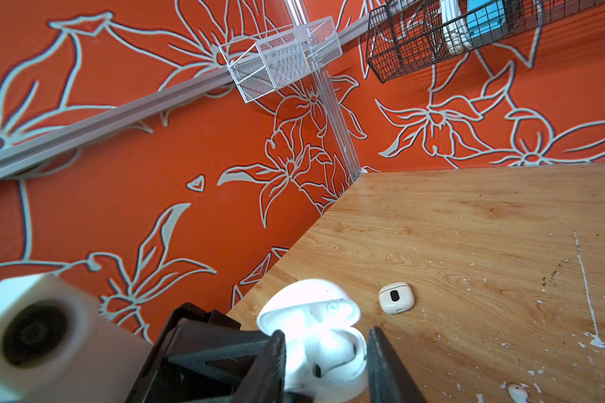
- For the quickest grab of the earbud @ (517, 392), should the gripper parked at the left or right edge of the picture be used?
= right
- If I flick the earbud @ (517, 392) sideways toward whichever left-or-right border of the image is farthest, does it go left or right?
= left
